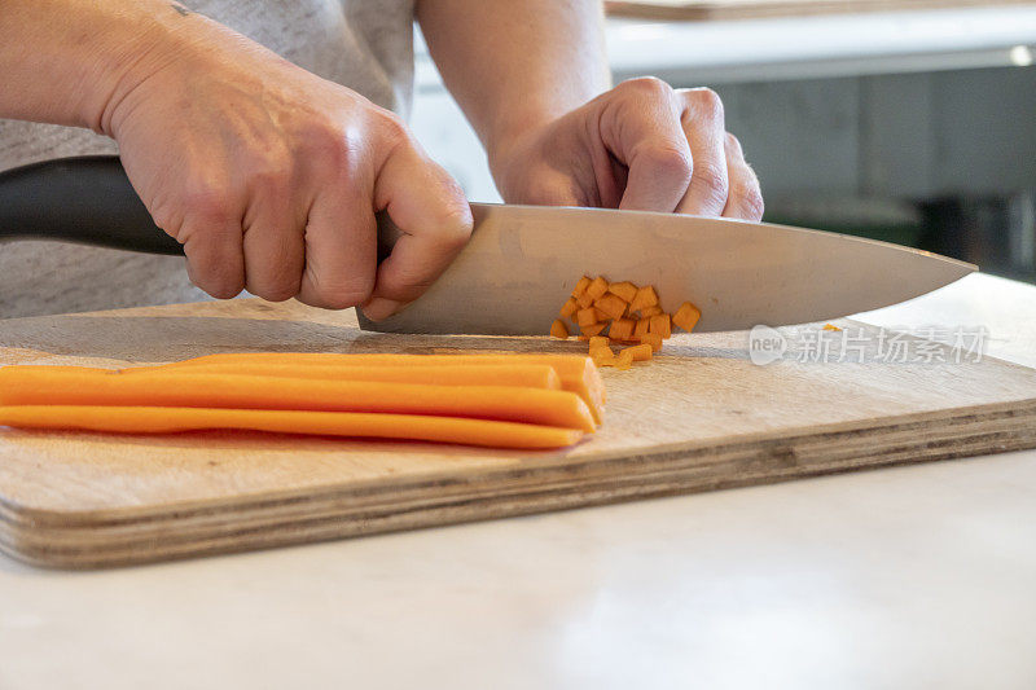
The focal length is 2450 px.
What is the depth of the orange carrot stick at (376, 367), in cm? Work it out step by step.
Edges: (146, 367), (601, 422)
Physical size: about 12.9 cm
Apparent size = sqrt((601 - 146)^2 + (422 - 367)^2) = 458 px
Distance from the camera = focal length * physical size / apparent size = 2450 * 12.9 / 458 = 69.0 cm
